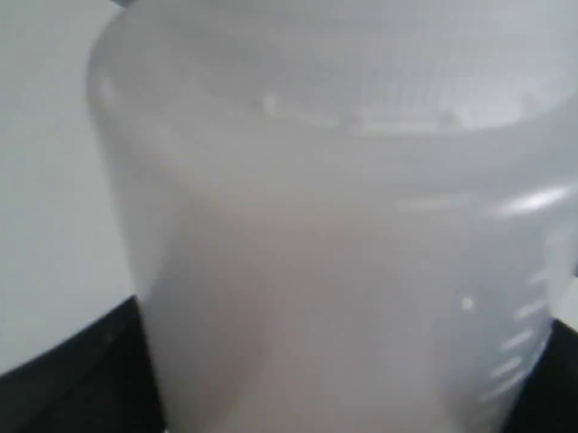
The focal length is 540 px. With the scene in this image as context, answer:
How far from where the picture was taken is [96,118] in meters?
0.530

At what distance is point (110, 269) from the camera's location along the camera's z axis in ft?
1.395

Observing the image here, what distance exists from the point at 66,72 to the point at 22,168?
0.149m

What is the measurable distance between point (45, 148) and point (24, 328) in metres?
0.186

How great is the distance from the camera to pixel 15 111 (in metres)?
0.531

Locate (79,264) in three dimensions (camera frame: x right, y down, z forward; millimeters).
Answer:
(-159, 36, 426)

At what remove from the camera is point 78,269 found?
423 mm

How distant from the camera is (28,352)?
0.374 metres

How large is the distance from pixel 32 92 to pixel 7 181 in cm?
12.6

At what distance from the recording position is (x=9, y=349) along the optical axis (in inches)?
14.70

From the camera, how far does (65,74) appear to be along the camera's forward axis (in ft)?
1.908

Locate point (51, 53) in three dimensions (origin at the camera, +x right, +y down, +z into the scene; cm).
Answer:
(-25.6, -17.7, 60.2)

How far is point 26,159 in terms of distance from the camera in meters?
0.491

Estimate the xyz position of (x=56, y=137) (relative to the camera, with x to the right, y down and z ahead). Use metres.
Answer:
(-0.215, -0.074, 0.516)

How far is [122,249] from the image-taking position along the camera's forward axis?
1.439 ft
